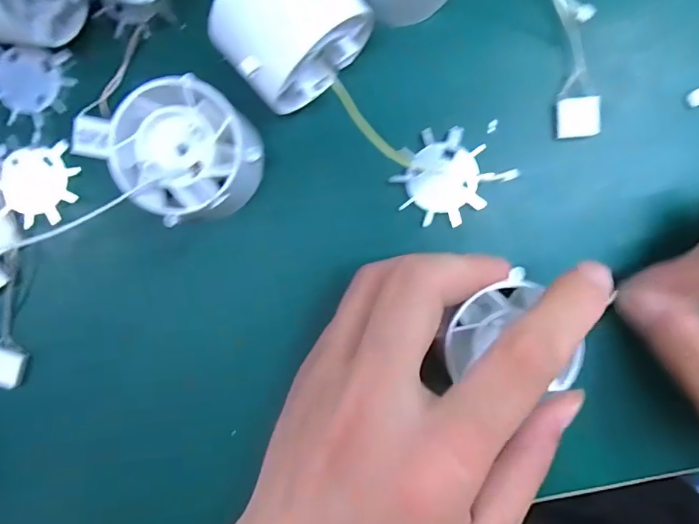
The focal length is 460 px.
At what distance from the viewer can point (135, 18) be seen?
194 mm

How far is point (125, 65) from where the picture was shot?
0.20m

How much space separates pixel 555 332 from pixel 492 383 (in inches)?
0.98

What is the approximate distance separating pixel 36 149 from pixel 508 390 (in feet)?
0.71

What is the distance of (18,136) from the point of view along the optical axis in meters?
0.20

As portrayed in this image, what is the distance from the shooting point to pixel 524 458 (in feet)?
0.53

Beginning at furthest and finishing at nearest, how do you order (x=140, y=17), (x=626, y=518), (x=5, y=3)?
(x=626, y=518)
(x=140, y=17)
(x=5, y=3)

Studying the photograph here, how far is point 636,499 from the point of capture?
1.061 ft

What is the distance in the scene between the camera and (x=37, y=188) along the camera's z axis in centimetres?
20.2

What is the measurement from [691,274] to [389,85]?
143 millimetres

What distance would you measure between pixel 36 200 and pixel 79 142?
0.112 ft

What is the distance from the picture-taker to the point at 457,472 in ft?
0.44

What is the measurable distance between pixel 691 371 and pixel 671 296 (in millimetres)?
28

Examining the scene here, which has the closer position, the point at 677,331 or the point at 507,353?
the point at 507,353

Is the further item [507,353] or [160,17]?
[160,17]

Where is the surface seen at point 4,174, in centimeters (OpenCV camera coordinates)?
(-15.3, -3.9, 20.2)

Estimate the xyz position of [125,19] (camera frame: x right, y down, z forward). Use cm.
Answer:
(-9.6, -10.4, 19.6)

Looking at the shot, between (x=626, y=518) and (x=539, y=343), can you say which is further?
(x=626, y=518)

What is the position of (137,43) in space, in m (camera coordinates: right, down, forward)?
(-0.092, -0.095, 0.198)

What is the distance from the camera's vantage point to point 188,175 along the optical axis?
0.17 meters

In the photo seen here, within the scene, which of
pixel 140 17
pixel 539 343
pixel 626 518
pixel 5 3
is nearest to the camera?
pixel 539 343

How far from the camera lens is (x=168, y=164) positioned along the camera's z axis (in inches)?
6.82

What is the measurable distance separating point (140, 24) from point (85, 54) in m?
0.03
